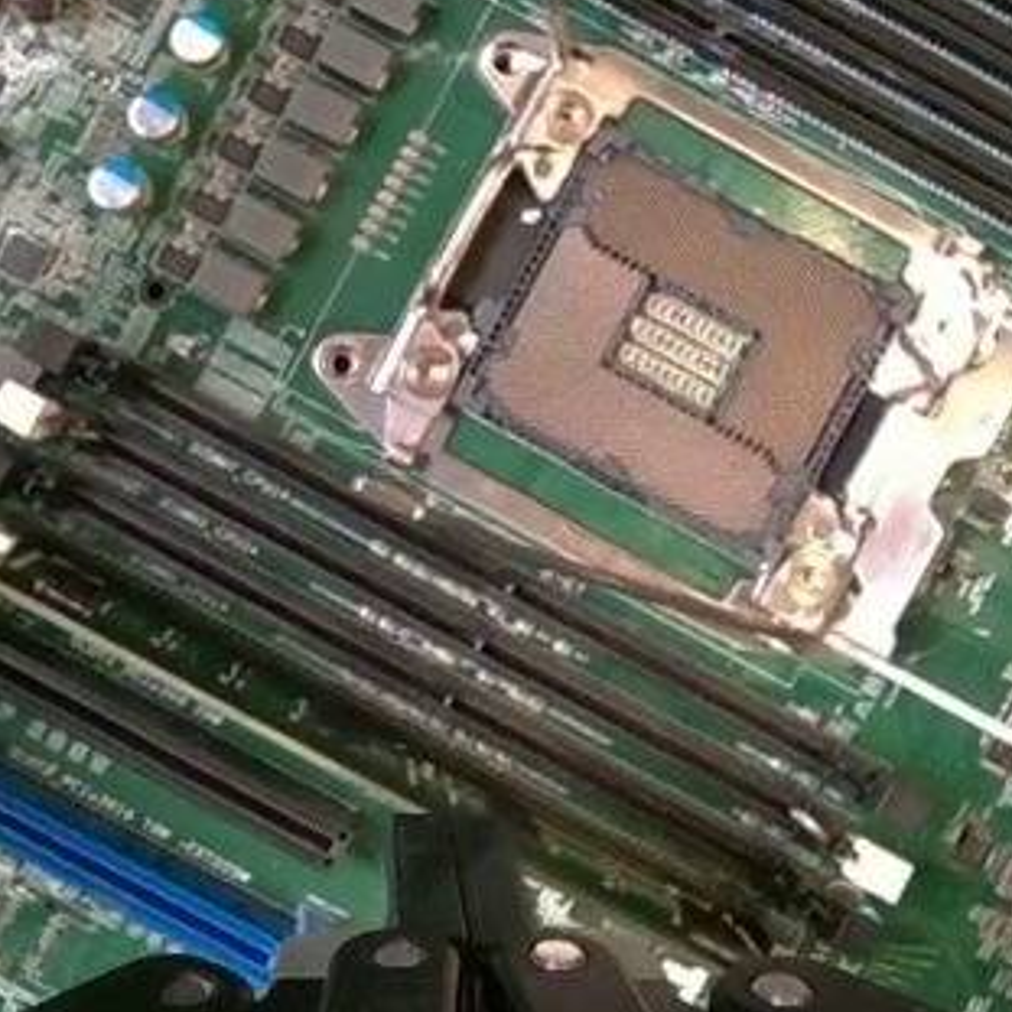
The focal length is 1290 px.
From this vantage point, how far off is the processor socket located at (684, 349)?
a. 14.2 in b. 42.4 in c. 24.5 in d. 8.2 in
d
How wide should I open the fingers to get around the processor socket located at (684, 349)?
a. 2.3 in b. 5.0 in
a
